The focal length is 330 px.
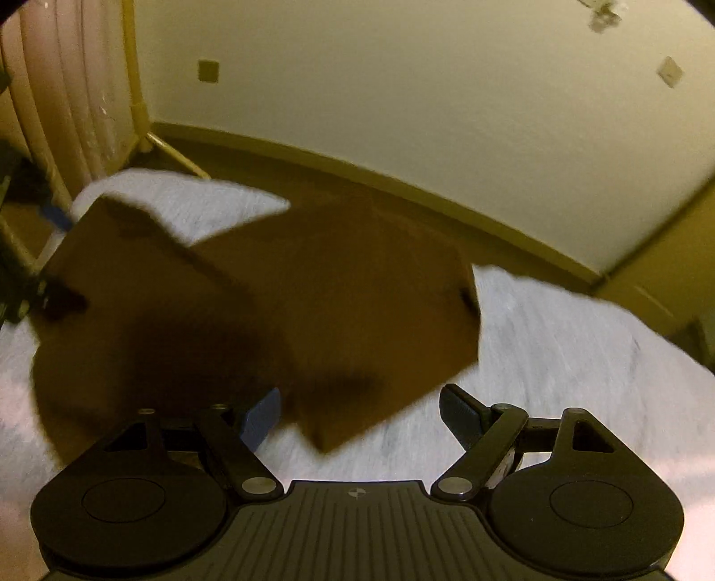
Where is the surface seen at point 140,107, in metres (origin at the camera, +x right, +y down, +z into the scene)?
(-0.614, -0.558, 0.637)

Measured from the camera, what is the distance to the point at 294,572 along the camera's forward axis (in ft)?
0.119

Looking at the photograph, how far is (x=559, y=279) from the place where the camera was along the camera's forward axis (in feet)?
4.118

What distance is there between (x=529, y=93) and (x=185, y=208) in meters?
0.951

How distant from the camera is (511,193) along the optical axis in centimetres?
104.7

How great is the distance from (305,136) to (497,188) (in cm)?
68.7

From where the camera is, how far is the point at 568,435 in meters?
0.068

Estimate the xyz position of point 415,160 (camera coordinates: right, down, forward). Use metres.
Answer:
(0.178, -0.503, 1.029)

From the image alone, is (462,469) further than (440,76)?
No

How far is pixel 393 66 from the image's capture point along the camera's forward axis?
75.1cm

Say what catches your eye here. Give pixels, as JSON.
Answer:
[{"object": "brown sweater", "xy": [277, 313]}]

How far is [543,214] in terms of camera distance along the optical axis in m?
1.084

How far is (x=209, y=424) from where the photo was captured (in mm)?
79

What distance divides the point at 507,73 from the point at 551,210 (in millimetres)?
558

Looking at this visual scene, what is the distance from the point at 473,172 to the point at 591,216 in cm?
51.4

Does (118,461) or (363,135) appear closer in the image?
(118,461)

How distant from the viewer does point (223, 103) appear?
0.898 meters

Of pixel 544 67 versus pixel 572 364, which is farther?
pixel 544 67
